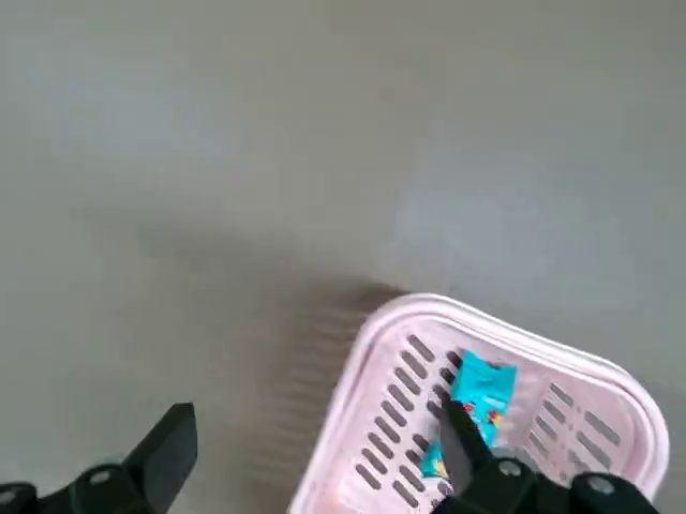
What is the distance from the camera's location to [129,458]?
10.8 centimetres

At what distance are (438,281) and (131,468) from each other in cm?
34.1

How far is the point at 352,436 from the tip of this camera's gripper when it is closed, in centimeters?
29.6

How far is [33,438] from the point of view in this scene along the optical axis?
47.7 cm

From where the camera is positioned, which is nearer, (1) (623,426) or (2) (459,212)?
(1) (623,426)

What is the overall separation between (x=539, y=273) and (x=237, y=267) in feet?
0.998

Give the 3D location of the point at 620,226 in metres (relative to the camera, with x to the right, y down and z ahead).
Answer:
(0.259, -0.031, 0.387)

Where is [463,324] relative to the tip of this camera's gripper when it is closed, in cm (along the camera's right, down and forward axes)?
(8.4, -1.3, 10.6)

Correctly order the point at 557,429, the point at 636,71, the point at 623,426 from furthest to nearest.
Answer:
the point at 636,71, the point at 557,429, the point at 623,426

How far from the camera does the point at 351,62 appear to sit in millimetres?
418

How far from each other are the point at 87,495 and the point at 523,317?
15.22 inches

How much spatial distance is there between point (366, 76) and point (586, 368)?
32.6 centimetres

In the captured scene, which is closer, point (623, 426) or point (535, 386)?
point (623, 426)

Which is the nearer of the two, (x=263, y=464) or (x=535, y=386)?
(x=535, y=386)

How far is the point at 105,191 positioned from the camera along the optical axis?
1.501ft

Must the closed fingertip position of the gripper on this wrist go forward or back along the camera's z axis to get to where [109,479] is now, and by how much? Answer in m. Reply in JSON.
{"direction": "back", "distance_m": 0.058}

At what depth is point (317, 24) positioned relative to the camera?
421 millimetres

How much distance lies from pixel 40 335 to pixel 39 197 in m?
0.158

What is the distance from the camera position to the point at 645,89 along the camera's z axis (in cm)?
38.2

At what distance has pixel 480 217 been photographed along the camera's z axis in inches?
15.92

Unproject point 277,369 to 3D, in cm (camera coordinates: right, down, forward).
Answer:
(-7.1, 11.7, 43.6)

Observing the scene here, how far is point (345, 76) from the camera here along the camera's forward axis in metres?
0.419

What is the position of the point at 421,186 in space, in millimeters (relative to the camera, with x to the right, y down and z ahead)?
(77, -71, 411)

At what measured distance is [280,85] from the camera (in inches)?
16.86

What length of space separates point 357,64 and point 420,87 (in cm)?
6.8

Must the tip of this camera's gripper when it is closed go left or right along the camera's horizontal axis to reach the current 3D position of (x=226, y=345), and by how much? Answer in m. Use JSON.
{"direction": "left", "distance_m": 0.117}

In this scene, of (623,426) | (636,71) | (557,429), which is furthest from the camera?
(636,71)
